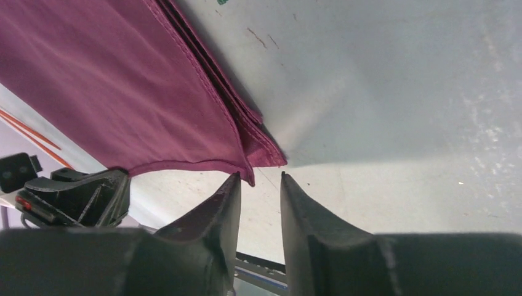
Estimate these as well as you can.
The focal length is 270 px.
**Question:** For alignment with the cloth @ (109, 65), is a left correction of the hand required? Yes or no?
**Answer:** yes

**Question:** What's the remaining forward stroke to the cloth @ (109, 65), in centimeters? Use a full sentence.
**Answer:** The approach depth from the fingertips to the cloth @ (109, 65) is about 5.6 centimeters.

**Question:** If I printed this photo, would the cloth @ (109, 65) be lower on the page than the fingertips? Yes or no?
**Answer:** No.

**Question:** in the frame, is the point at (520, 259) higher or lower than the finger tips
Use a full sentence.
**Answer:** The point at (520, 259) is lower in the frame.

